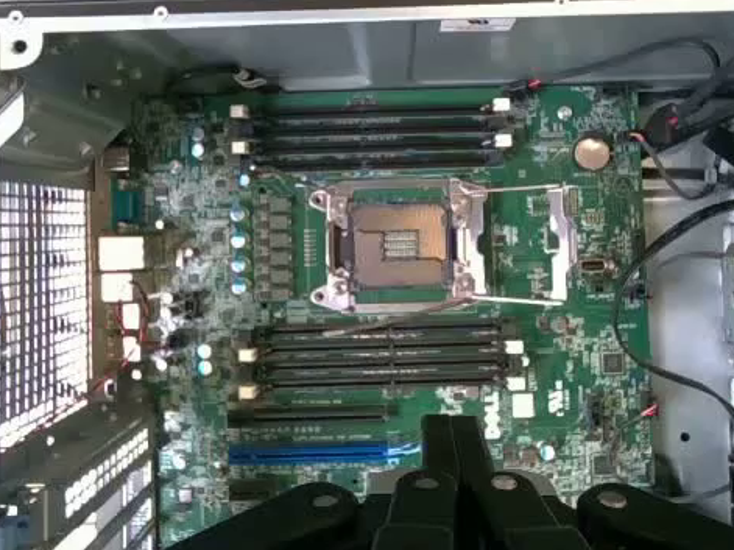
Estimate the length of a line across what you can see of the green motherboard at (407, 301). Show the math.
True size ≈ 26.4 cm
Endpoints: (158, 322), (613, 285)
Size in the image = sqrt((613 - 158)^2 + (322 - 285)^2) = 457 px
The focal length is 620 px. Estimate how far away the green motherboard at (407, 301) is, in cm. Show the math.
Distance from the camera = focal length * true size / size in the image = 620 * 26.4 / 457 = 35.8 cm
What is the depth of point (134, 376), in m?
0.340
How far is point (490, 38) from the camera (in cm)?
26.9
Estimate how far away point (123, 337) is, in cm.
34.0
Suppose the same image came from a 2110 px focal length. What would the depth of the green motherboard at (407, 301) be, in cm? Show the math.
Distance from the camera = focal length * true size / size in the image = 2110 * 26.4 / 457 = 121.9 cm
